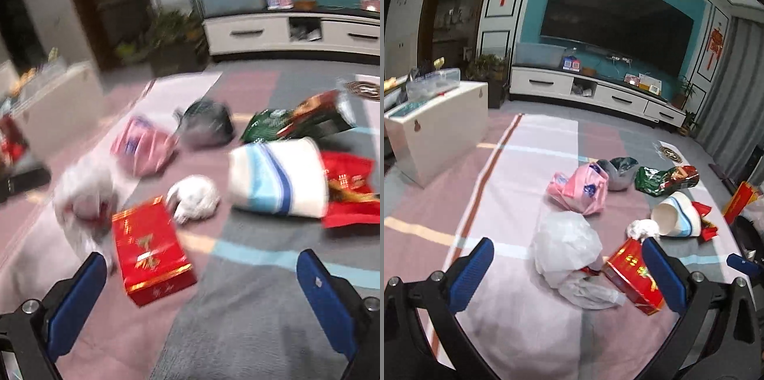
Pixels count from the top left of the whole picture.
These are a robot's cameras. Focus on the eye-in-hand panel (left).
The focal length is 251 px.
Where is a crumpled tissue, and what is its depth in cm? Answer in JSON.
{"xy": [195, 197], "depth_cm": 22.5}
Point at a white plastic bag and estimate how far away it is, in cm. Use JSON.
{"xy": [83, 193], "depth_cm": 22.1}
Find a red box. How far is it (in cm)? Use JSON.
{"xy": [150, 248], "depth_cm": 20.1}
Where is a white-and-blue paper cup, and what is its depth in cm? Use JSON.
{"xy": [278, 177], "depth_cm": 21.1}
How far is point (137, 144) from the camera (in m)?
0.278
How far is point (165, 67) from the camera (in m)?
1.690
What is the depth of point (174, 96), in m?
0.463
